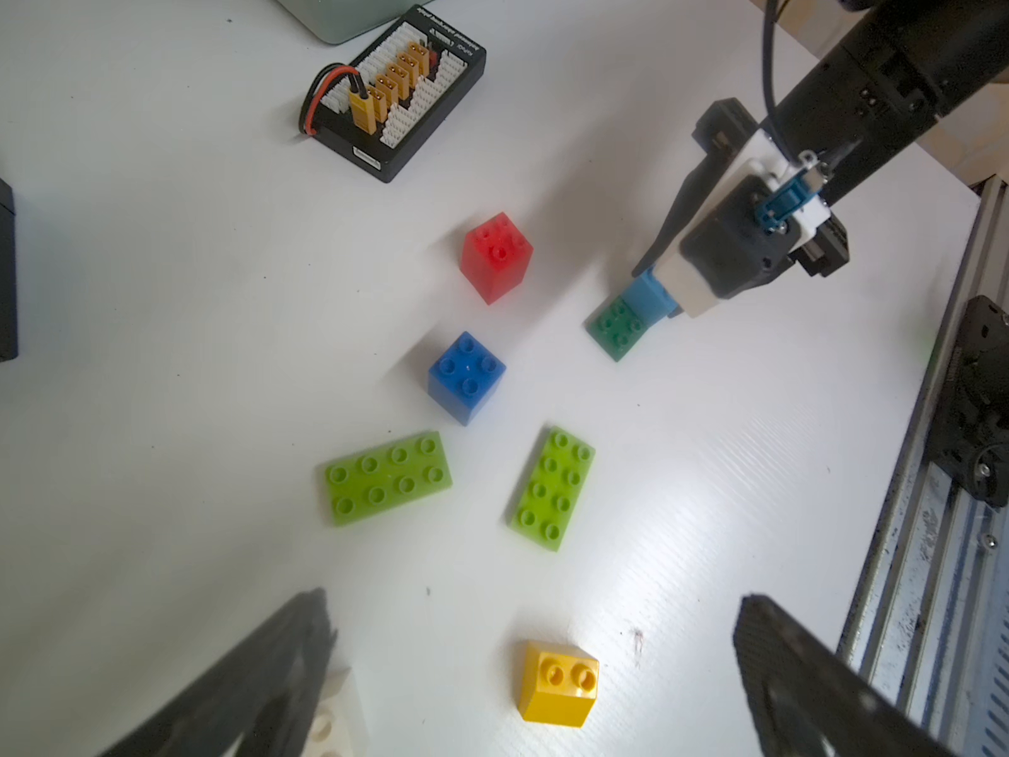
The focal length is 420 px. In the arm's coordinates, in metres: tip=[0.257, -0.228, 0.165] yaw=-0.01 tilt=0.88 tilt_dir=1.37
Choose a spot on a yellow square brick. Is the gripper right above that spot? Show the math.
Yellow square brick: at (557, 700)
Going straight down, the gripper lands at: (469, 584)
Offset right in the picture ≈ 0.043 m
Offset up in the picture ≈ -0.048 m
Picture right, in the arm's axes = (cos(yaw), sin(yaw)) = (cos(-0.01), sin(-0.01)) = (1.000, -0.010)
Picture up, in the arm's axes = (-sin(yaw), cos(yaw)) = (0.010, 1.000)
Move = offset right * picture right + offset up * picture up = 0.043 * (1.000, -0.010) + (-0.048) * (0.010, 1.000) = (0.043, -0.048) m
Goal = tip + move = (0.257, -0.228) + (0.043, -0.048) = (0.300, -0.276) m
Length of the move = sqrt(0.043^2 + (-0.048)^2) = 0.064 m
Lined up (within 0.02 m)? 0.064 >= 0.02, so no
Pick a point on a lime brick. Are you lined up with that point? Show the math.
Lime brick: at (393, 474)
Going straight down, the gripper lands at: (469, 584)
Offset right in the picture ≈ -0.046 m
Offset up in the picture ≈ 0.052 m
Picture right, in the arm's axes = (cos(yaw), sin(yaw)) = (cos(-0.01), sin(-0.01)) = (1.000, -0.010)
Picture up, in the arm's axes = (-sin(yaw), cos(yaw)) = (0.010, 1.000)
Move = offset right * picture right + offset up * picture up = -0.046 * (1.000, -0.010) + 0.052 * (0.010, 1.000) = (-0.045, 0.052) m
Goal = tip + move = (0.257, -0.228) + (-0.045, 0.052) = (0.212, -0.176) m
Length of the move = sqrt((-0.045)^2 + 0.052^2) = 0.069 m
Lined up (within 0.02 m)? 0.069 >= 0.02, so no
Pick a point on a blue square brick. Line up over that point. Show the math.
Blue square brick: at (465, 374)
Going straight down, the gripper lands at: (469, 584)
Offset right in the picture ≈ -0.011 m
Offset up in the picture ≈ 0.100 m
Picture right, in the arm's axes = (cos(yaw), sin(yaw)) = (cos(-0.01), sin(-0.01)) = (1.000, -0.010)
Picture up, in the arm's axes = (-sin(yaw), cos(yaw)) = (0.010, 1.000)
Move = offset right * picture right + offset up * picture up = -0.011 * (1.000, -0.010) + 0.100 * (0.010, 1.000) = (-0.010, 0.100) m
Goal = tip + move = (0.257, -0.228) + (-0.010, 0.100) = (0.247, -0.128) m
Length of the move = sqrt((-0.010)^2 + 0.100^2) = 0.100 m
Lined up to begin with (within 0.02 m)? 0.100 >= 0.02, so no
